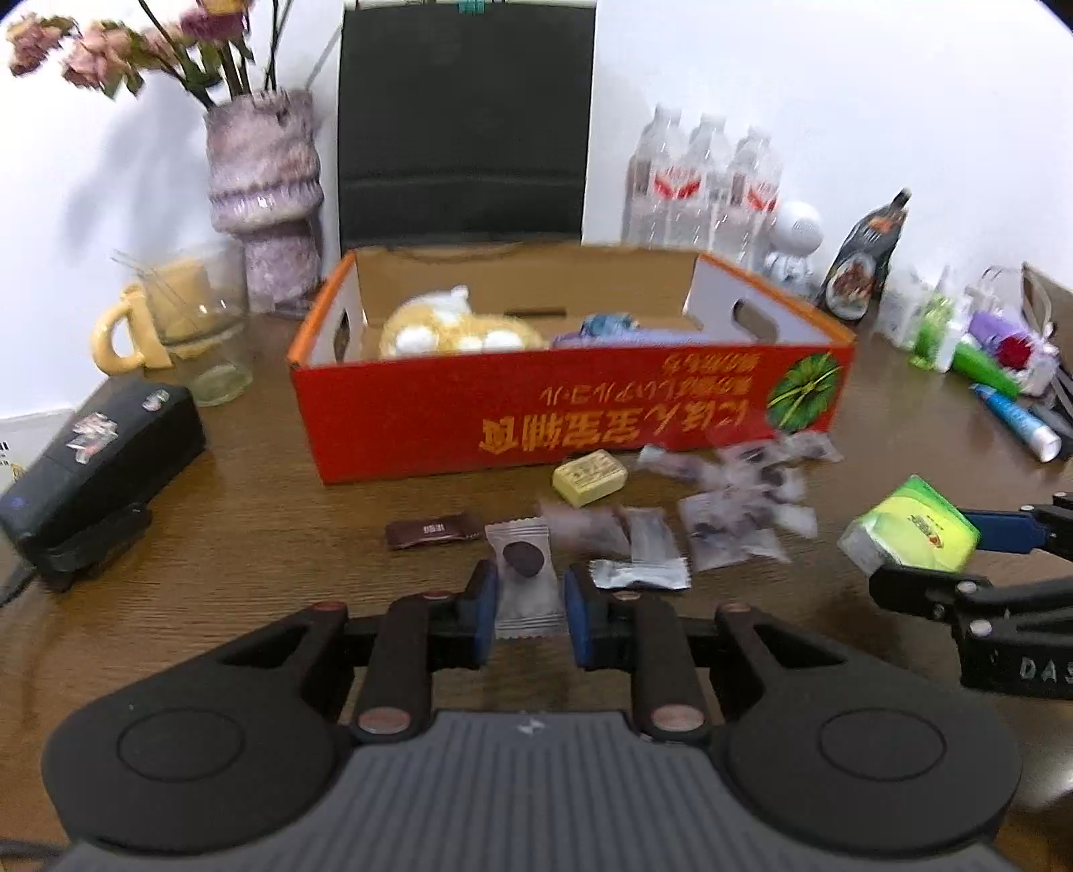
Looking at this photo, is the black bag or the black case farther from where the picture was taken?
black bag

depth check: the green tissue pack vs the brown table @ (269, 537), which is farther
brown table

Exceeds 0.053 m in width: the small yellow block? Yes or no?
no

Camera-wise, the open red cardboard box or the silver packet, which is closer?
silver packet

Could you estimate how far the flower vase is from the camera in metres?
0.406

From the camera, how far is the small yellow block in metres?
0.246

